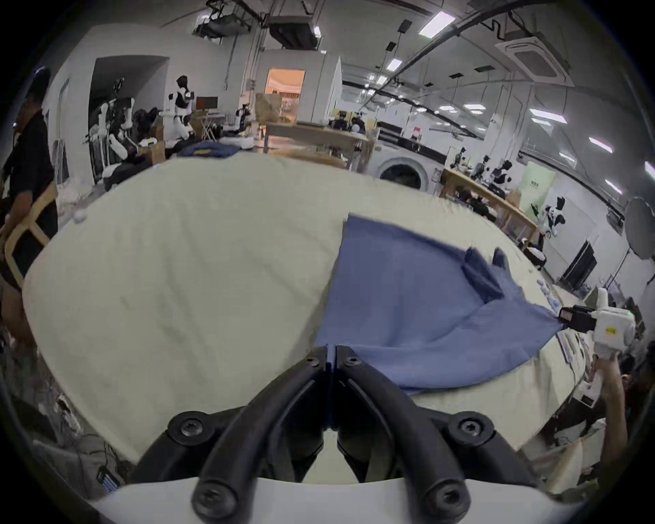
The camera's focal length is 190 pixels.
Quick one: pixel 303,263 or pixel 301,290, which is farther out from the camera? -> Pixel 303,263
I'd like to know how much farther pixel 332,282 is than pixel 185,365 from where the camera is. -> 13.6 cm
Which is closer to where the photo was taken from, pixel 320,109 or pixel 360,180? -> Pixel 360,180
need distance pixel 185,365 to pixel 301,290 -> 17.4 cm
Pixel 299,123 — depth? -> 126.5 cm
